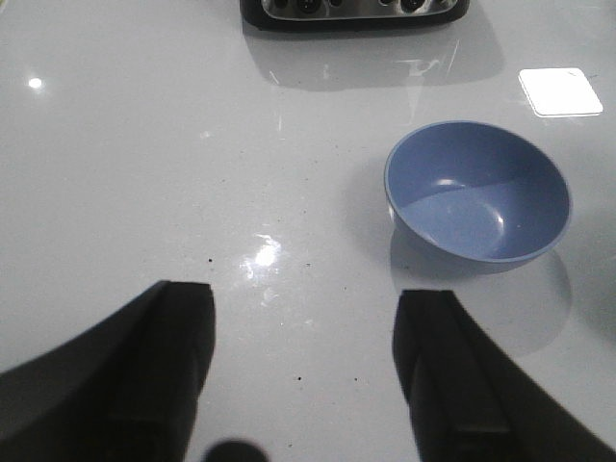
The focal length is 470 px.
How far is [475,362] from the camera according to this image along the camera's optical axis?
87mm

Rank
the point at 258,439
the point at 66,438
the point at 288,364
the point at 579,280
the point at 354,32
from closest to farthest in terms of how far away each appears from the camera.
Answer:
the point at 66,438 < the point at 258,439 < the point at 288,364 < the point at 579,280 < the point at 354,32

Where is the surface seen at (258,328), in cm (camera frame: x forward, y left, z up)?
(34.0, 3.6, -8.6)

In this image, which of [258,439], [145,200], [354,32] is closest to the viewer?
[258,439]

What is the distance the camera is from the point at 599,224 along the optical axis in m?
0.40

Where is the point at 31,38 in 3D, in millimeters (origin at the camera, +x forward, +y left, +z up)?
(559, 326, 202)

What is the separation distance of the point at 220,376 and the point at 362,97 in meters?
0.31

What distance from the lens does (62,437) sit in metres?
0.07

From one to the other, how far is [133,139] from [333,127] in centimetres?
19.4

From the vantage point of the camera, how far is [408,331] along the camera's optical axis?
99 millimetres

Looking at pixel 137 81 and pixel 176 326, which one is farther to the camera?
pixel 137 81

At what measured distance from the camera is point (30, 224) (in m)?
0.40

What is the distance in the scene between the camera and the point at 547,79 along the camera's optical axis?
0.51 meters

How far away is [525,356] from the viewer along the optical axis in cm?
32.8

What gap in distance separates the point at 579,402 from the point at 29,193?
0.46m

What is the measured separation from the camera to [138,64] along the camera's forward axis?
52.9 cm

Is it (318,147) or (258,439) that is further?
(318,147)

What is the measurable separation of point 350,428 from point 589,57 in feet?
1.58

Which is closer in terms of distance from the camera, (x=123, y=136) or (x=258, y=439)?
(x=258, y=439)

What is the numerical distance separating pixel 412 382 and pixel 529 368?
0.27 m

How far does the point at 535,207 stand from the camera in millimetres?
369

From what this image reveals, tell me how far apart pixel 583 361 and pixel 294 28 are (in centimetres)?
42.9

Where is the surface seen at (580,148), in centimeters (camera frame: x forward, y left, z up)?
(44.8, -25.6, 5.7)
